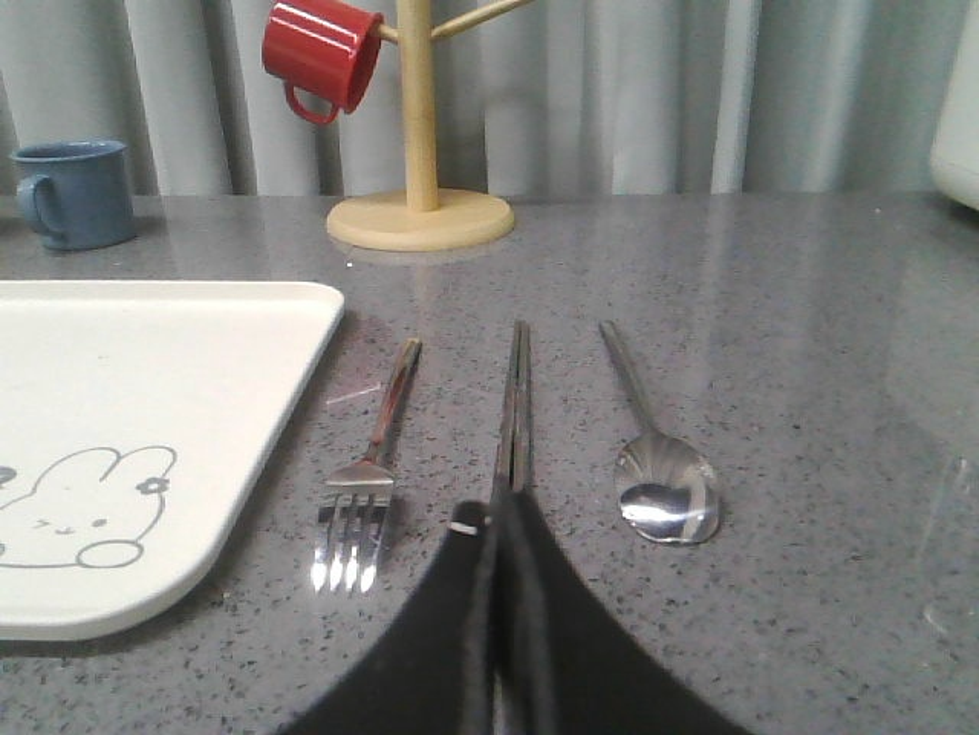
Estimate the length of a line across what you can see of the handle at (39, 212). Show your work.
Real span ≈ 3.9 cm
Edge pixels: (31, 177), (44, 234)
Span in the image = √((44 - 31)² + (234 - 177)²) = 58 px
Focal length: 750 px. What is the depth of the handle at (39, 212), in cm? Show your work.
Depth = focal length · real span / span in the image = 750 · 3.9 / 58 = 50.4 cm
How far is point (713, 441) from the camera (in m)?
0.30
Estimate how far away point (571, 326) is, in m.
0.41
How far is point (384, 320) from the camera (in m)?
0.42
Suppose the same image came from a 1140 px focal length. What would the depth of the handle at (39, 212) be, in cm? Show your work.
Depth = focal length · real span / span in the image = 1140 · 3.9 / 58 = 76.7 cm
